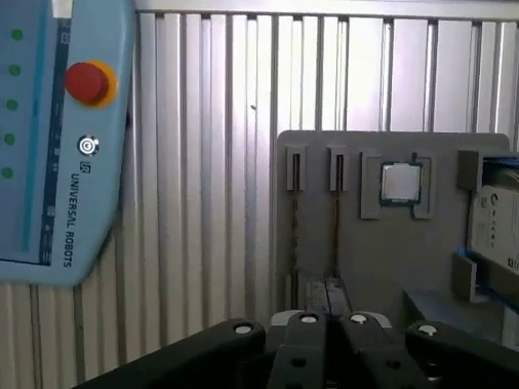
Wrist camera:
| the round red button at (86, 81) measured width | 3.0 cm |
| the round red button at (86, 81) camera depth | 30.1 cm |
